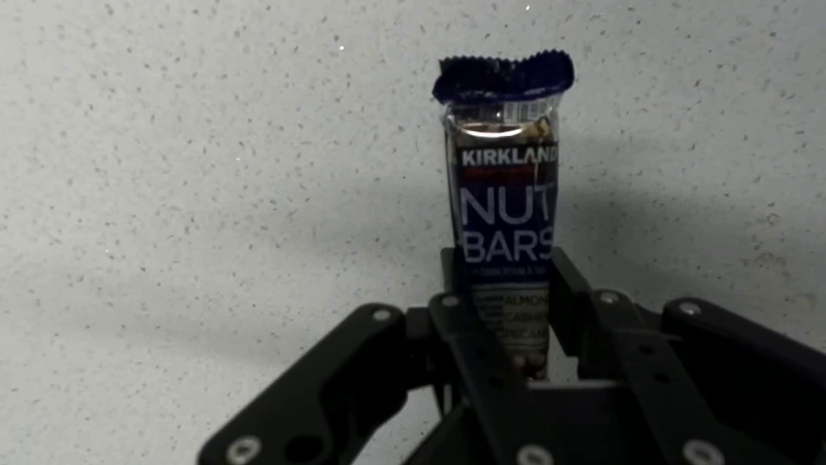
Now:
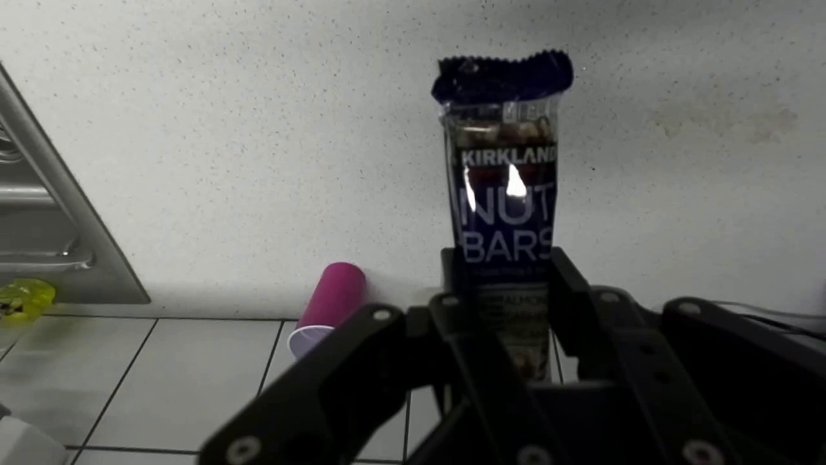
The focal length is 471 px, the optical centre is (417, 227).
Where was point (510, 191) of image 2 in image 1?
moved
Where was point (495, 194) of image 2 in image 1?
moved
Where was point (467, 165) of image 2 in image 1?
moved
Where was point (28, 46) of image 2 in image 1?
out of view
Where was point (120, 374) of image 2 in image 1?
out of view
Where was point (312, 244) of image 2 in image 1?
hidden
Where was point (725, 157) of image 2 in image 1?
out of view
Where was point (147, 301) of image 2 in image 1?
out of view
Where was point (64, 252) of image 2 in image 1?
out of view
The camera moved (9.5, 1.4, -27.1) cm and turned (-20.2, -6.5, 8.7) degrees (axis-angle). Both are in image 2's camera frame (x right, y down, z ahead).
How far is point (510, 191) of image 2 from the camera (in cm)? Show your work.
Same point in image 1: it moved, so can't triangulate
Depth ≈ 14.3 cm
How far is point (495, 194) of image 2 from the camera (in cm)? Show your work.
Same point in image 1: it moved, so can't triangulate
Depth ≈ 14.4 cm
